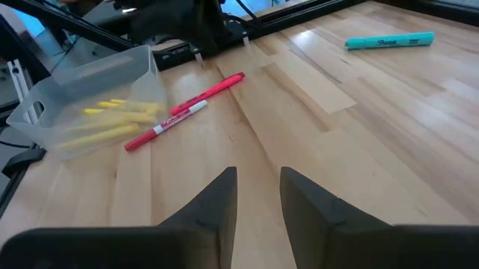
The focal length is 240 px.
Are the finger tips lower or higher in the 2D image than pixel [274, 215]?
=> higher
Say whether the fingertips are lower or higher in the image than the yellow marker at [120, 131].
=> lower
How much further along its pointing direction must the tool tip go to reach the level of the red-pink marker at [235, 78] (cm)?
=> 32.1
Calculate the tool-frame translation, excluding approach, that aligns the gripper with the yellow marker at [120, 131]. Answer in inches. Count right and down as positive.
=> [-7.3, 2.5]
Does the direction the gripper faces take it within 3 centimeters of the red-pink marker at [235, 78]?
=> yes
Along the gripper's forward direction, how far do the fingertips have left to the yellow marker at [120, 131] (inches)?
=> 9.6
